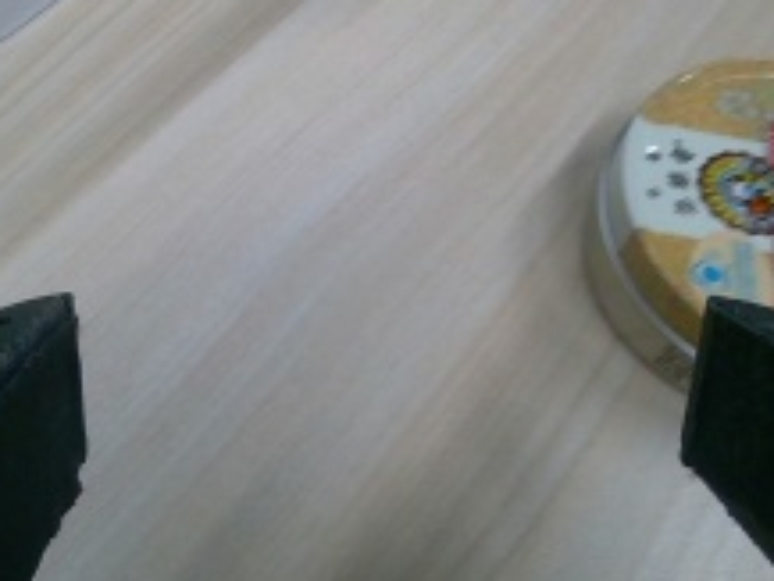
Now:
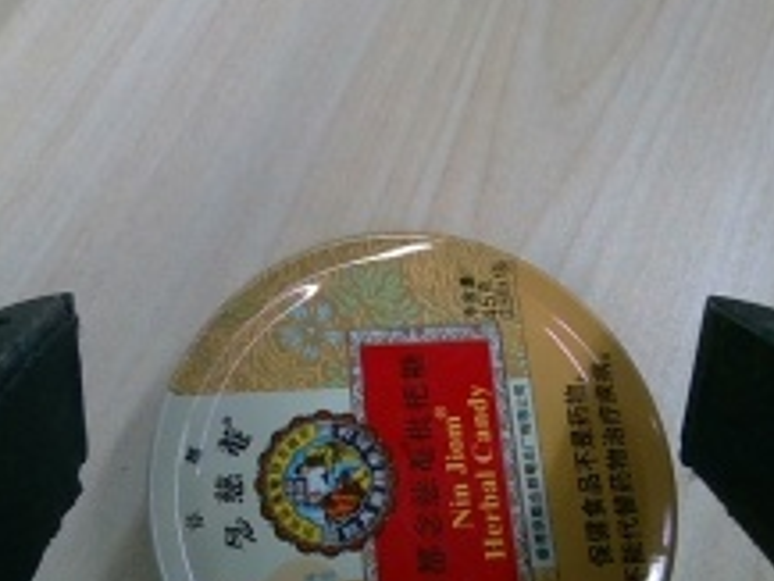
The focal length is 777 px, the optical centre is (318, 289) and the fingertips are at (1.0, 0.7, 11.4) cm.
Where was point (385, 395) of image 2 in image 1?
out of view
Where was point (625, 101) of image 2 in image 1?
out of view
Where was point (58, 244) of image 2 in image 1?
[500, 61]
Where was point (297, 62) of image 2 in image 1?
out of view
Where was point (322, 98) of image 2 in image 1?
[700, 13]
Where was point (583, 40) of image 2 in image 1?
out of view
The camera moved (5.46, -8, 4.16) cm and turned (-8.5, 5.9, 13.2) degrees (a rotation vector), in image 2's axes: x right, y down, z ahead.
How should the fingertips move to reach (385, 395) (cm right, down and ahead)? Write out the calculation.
Same point in image 1: out of view, so can't triangulate
Depth ≈ 10.5 cm
Right of the camera = (x − centre x) × depth ÷ focal length = (385 − 318) × 10.5 ÷ 777 = 0.9 cm
Down from the camera = (y − centre y) × depth ÷ focal length = (395 − 289) × 10.5 ÷ 777 = 1.4 cm
From the fingertips = (right, down, depth) − fingertips = (0.9, 1.4, 10.5) − (1.0, 0.7, 11.4) = (-0.1, 0.7, -0.9) cm
Between the fingers? yes
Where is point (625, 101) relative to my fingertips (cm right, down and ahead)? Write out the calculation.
Same point in image 1: out of view, so can't triangulate
Depth ≈ 14.9 cm
Right of the camera = (x − centre x) × depth ÷ focal length = (625 − 318) × 14.9 ÷ 777 = 5.9 cm
Down from the camera = (y − centre y) × depth ÷ focal length = (101 − 289) × 14.9 ÷ 777 = -3.6 cm
From the fingertips = (right, down, depth) − fingertips = (5.9, -3.6, 14.9) − (1.0, 0.7, 11.4) = (4.9, -4.3, 3.5) cm
Between the fingers? no
